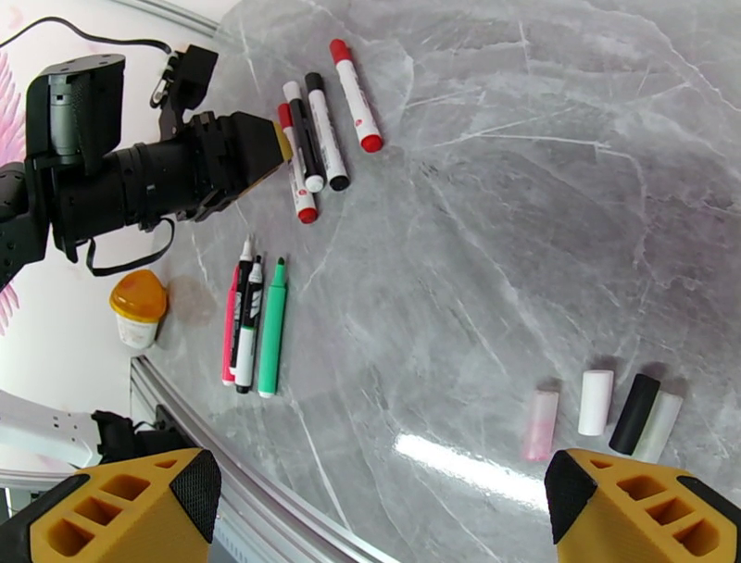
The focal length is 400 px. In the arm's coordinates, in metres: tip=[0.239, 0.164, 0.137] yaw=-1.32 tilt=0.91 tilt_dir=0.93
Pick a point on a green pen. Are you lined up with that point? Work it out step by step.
Green pen: at (276, 294)
Spot straight below the gripper: (535, 411)
Gap right in the image ≈ -0.215 m
Gap up in the image ≈ 0.084 m
Image right, in the arm's axes = (cos(yaw), sin(yaw)) = (cos(-1.32), sin(-1.32)) = (0.248, -0.969)
Image up, in the arm's axes = (-sin(yaw), cos(yaw)) = (0.969, 0.248)
Move = gap right × image right + gap up × image up = -0.215 × (0.248, -0.969) + 0.084 × (0.969, 0.248) = (0.028, 0.229) m
New position = tip + move = (0.239, 0.164) + (0.028, 0.229) = (0.267, 0.393) m
Distance to move = √(0.028² + 0.229²) = 0.231 m
Lined up (within 0.02 m)? 0.231 ≥ 0.02, so no
